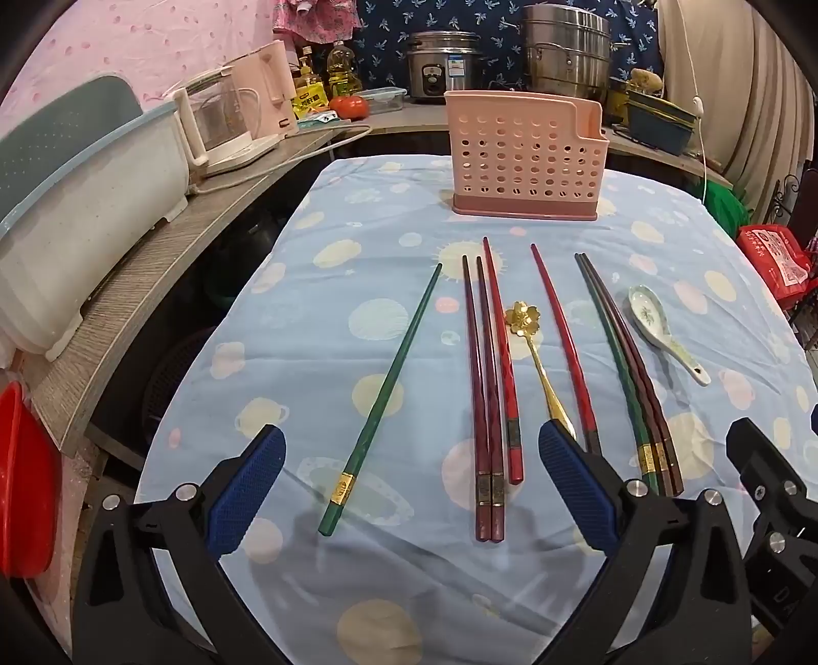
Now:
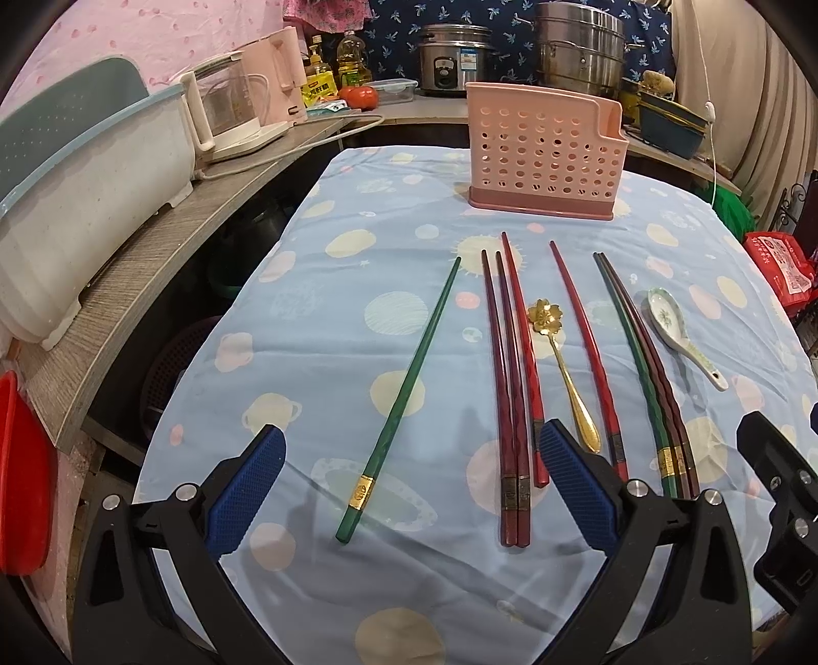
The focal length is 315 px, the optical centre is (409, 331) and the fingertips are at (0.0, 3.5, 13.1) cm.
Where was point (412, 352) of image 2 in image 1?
[392, 356]
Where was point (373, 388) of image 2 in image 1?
[355, 391]
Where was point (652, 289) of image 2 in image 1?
[632, 287]
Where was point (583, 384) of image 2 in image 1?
[560, 383]
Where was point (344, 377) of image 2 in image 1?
[328, 381]
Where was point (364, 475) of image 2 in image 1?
[344, 472]
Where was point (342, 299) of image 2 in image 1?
[328, 307]
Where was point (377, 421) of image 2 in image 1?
[357, 421]
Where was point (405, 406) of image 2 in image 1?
[385, 407]
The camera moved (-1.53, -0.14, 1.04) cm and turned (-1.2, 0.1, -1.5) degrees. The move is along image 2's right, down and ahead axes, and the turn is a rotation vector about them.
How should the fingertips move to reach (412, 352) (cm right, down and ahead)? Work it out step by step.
Same point in image 1: (392, 356)
Lens distortion: small
Corrected for the turn = (392, 356) rotated by (1.2, -0.1, 1.5) degrees = (391, 349)
Parallax in x = 391 − 412 = -21 px
Pixels from centre = 391 − 409 = -18 px
Depth = (focal length × move right − pixels from centre × move ahead) / parallax = (315 × (-1.53) − (-18) × 1.04) / (-21) = (-481.95 − (-18.72)) / (-21) = -463.23 / (-21) = 22.1 cm
Right of the camera = (x − centre x) × depth / focal length = (412 − 409) × 22.1 / 315 = 0.2 cm
Down from the camera = (y − centre y) × depth / focal length = (352 − 331) × 22.1 / 315 = 1.5 cm
Offset = (right, down, depth) − fingertips = (0.2, 1.5, 22.1) − (0.0, 3.5, 13.1) = (0.2, -2.0, 9.0) cm
Is that point where the fingertips would close? no
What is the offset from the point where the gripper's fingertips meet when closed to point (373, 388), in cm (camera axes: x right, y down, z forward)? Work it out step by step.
Same point in image 1: (355, 391)
Lens distortion: small
Corrected for the turn = (355, 391) rotated by (1.2, -0.1, 1.5) degrees = (353, 383)
Parallax in x = 353 − 373 = -20 px
Pixels from centre = 353 − 409 = -56 px
Depth = (focal length × move right − pixels from centre × move ahead) / parallax = (315 × (-1.53) − (-56) × 1.04) / (-20) = (-481.95 − (-58.24)) / (-20) = -423.71 / (-20) = 21.2 cm
Right of the camera = (x − centre x) × depth / focal length = (373 − 409) × 21.2 / 315 = -2.4 cm
Down from the camera = (y − centre y) × depth / focal length = (388 − 331) × 21.2 / 315 = 3.8 cm
Offset = (right, down, depth) − fingertips = (-2.4, 3.8, 21.2) − (0.0, 3.5, 13.1) = (-2.4, 0.3, 8.1) cm
Is that point where the fingertips would close? no
